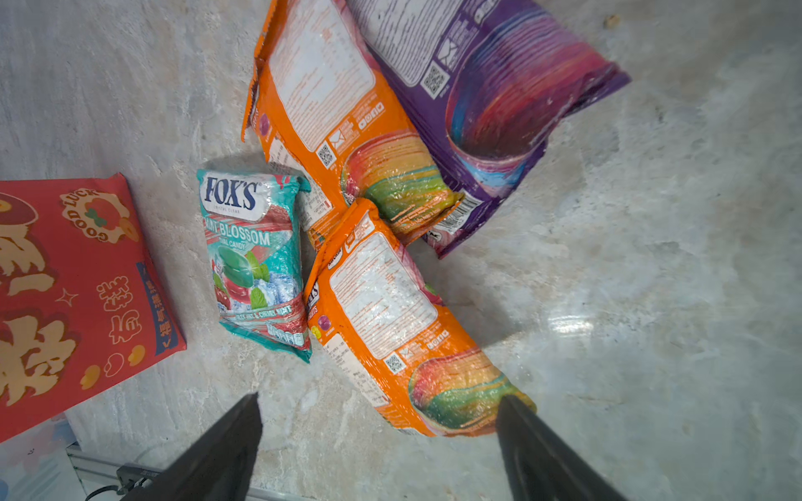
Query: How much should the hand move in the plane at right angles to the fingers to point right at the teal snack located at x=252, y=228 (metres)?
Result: Left: 0.094 meters and up: 0.006 meters
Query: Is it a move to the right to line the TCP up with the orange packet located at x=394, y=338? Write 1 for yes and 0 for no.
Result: 1
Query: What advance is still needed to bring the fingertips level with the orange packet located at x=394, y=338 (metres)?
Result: 0.072 meters
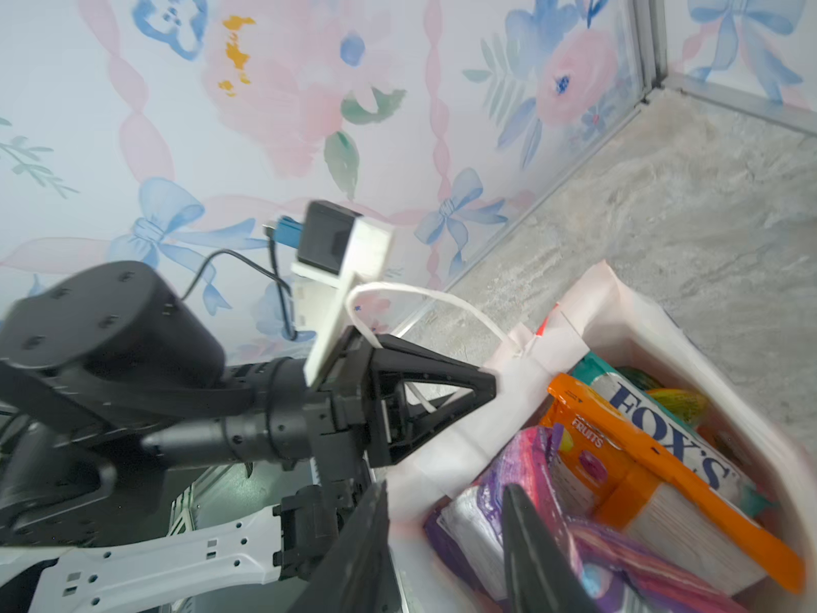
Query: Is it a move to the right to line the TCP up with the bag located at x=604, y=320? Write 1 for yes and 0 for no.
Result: 1
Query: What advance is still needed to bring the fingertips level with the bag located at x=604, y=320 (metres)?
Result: 0.125 meters
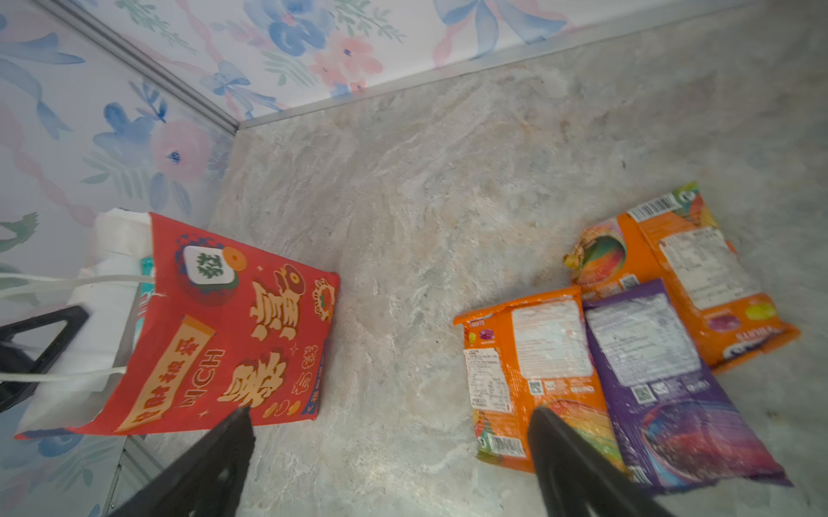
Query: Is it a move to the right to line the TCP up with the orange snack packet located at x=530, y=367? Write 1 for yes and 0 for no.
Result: 1
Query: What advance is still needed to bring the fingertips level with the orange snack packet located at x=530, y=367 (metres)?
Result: 0.135 meters
